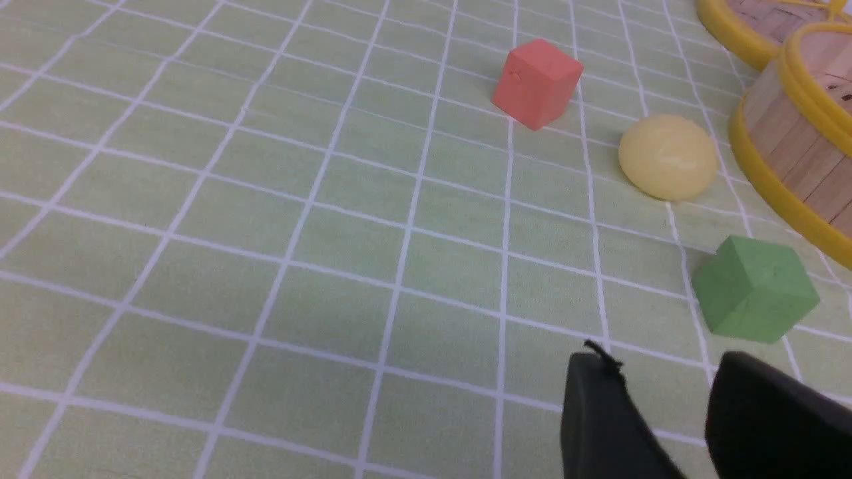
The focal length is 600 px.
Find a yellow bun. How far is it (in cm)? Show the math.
Pixel: (667, 150)
Endpoints: (668, 115), (668, 200)
Size in pixels = 200 - 115 = 85 px
Real size ≈ 4.8 cm
Depth = focal length · real size / size in pixels = 600 · 4.8 / 85 = 33.9 cm
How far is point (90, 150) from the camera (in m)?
0.267
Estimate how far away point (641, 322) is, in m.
0.279
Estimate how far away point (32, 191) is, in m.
0.243
